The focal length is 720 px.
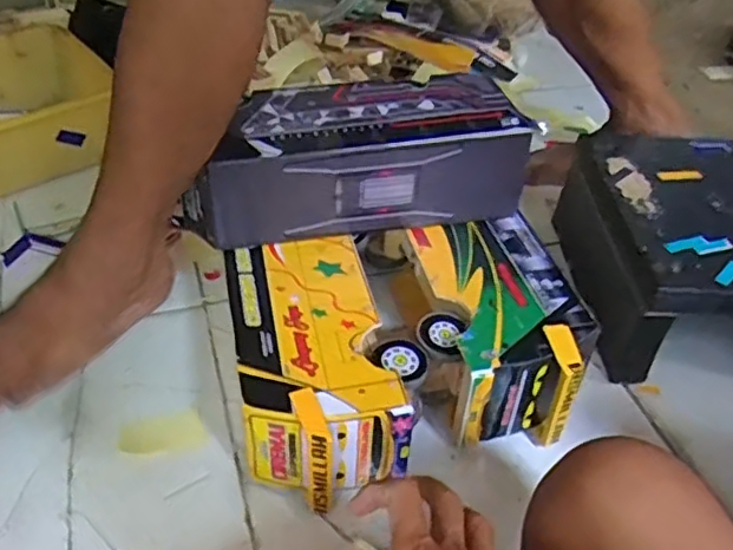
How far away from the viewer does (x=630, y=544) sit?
43.0cm

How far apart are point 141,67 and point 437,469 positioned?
0.429 meters

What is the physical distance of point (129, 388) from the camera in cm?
70.7

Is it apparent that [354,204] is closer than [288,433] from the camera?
No

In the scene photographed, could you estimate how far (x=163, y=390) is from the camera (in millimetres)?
705

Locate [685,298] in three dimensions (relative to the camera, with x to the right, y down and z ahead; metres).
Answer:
(0.290, 0.021, 0.667)

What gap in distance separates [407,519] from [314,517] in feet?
0.713

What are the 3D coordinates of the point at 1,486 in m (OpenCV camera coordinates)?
(-0.324, 0.188, 0.624)

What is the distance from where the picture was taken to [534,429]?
26.93 inches

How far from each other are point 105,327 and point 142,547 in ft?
0.635

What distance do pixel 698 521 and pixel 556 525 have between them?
8.2cm

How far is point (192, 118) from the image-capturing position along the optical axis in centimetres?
54.4

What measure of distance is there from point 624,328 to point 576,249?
0.179 meters

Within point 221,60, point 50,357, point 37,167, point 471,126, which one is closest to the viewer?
point 221,60

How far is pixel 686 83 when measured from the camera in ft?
5.914

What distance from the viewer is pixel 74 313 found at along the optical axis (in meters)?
0.629

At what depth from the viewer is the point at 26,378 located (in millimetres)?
641

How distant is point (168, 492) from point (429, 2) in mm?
1085

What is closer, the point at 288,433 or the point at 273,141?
the point at 288,433

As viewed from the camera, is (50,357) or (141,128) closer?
(141,128)

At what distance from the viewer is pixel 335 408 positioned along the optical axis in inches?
22.47

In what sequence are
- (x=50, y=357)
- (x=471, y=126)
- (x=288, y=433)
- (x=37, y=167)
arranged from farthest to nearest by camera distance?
(x=37, y=167) → (x=471, y=126) → (x=50, y=357) → (x=288, y=433)

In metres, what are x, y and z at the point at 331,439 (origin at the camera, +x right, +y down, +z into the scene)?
(-0.028, 0.130, 0.566)
